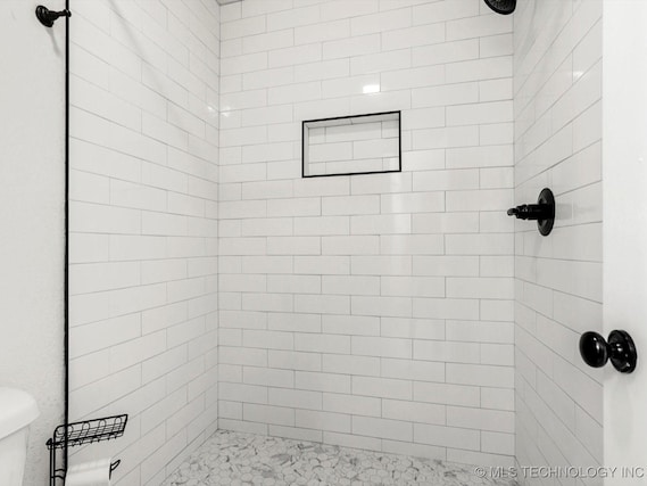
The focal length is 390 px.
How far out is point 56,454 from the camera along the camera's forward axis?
1.20m

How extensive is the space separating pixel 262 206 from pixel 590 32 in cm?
153

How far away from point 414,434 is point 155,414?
47.7 inches

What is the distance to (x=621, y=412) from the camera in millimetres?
681

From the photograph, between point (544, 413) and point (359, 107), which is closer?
point (544, 413)

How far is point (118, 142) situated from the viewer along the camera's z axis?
4.77 ft

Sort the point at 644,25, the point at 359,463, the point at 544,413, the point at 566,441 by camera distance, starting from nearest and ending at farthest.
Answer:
the point at 644,25 → the point at 566,441 → the point at 544,413 → the point at 359,463

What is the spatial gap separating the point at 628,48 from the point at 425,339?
1462 mm

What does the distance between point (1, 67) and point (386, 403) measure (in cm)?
196

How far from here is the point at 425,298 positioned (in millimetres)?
1882

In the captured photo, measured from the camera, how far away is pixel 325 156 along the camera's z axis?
2.11 m

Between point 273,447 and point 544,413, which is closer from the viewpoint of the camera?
point 544,413

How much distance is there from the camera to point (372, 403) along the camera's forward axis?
6.39 feet

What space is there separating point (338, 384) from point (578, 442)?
1114mm

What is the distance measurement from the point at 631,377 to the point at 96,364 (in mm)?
1501

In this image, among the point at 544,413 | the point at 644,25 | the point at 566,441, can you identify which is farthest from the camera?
the point at 544,413

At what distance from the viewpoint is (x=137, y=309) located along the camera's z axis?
1537mm

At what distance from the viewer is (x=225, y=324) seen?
84.5 inches

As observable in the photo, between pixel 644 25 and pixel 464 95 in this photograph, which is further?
pixel 464 95

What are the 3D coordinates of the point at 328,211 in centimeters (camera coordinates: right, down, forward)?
(2, -17, 200)

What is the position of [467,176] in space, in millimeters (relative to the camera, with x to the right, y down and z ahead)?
(682, -312, 1835)

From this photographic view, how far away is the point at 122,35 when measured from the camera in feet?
4.83

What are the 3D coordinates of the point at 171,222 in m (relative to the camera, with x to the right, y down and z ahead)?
(-0.70, -0.09, 1.75)
